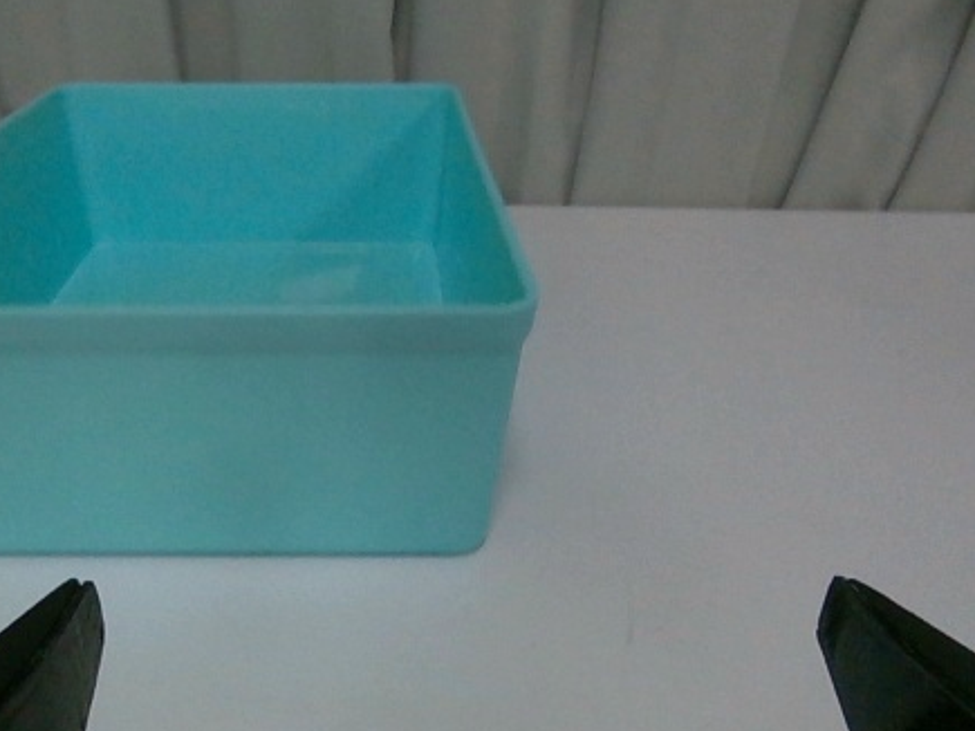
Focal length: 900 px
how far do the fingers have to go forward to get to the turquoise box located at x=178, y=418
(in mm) Still 174 mm.
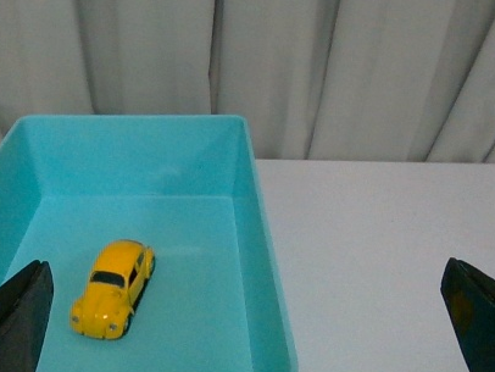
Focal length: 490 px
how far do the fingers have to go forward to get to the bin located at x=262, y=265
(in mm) Still 173 mm.
